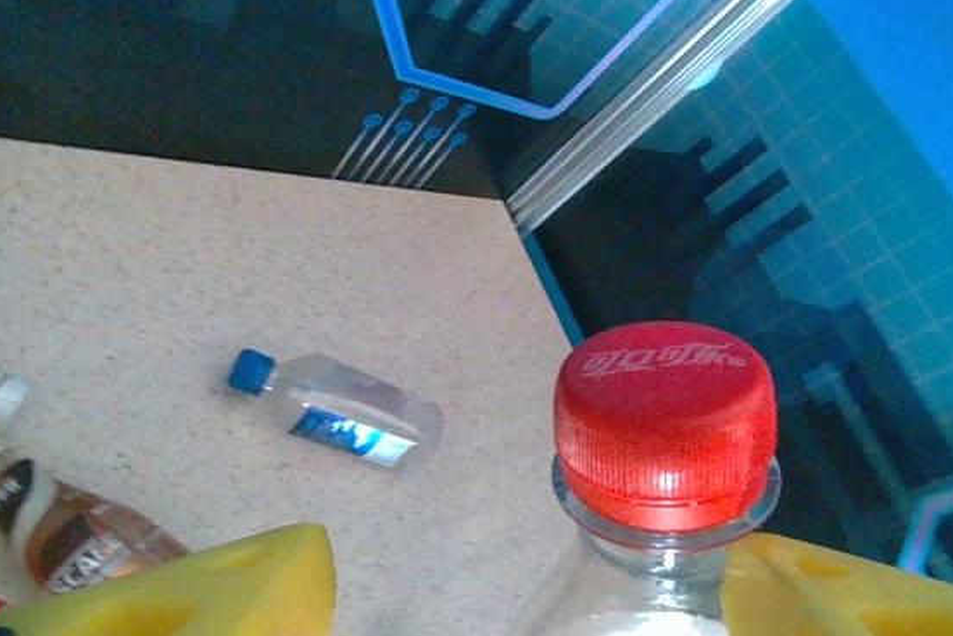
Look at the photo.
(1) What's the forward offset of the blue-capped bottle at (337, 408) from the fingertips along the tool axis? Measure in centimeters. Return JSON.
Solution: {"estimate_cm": 33.6}
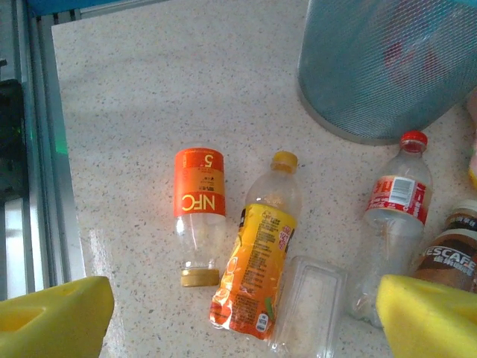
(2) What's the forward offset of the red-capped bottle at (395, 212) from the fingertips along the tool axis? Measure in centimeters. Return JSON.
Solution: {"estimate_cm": 19.1}
